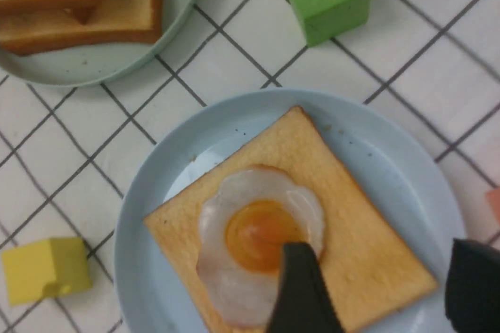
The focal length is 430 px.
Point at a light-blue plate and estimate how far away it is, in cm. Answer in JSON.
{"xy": [394, 169], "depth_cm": 22.9}
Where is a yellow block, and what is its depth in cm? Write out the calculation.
Position in the image: (46, 272)
Edges: (39, 241), (51, 296)
Size in the image = sqrt((51 - 39)**2 + (296 - 241)**2) = 56 px
True size ~ 3.4 cm
Distance = focal length * true size / size in the image = 430 * 3.4 / 56 = 26.1 cm
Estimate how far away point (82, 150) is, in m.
0.29
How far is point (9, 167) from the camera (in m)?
0.30
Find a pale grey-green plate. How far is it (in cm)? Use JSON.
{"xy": [86, 65], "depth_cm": 29.1}
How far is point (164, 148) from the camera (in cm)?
25.7
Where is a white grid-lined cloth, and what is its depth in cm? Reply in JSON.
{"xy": [23, 154], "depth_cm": 30.1}
